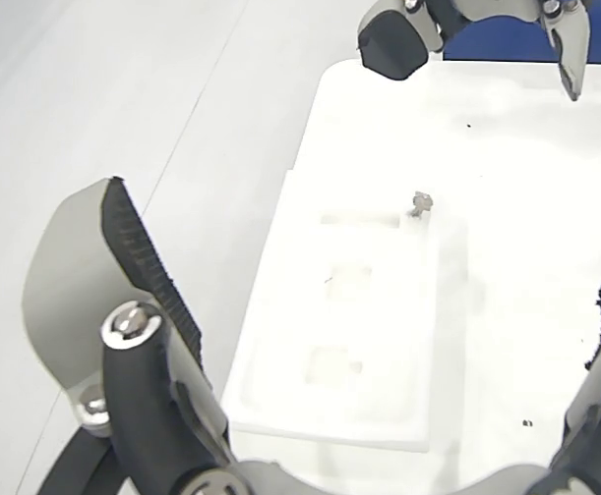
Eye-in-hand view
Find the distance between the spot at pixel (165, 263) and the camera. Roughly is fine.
138 cm
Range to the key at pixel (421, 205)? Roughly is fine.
54 cm
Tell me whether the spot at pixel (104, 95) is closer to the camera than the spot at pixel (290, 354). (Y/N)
N
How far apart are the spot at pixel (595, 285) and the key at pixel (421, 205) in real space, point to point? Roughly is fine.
22 cm
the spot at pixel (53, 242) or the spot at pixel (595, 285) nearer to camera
The spot at pixel (53, 242)
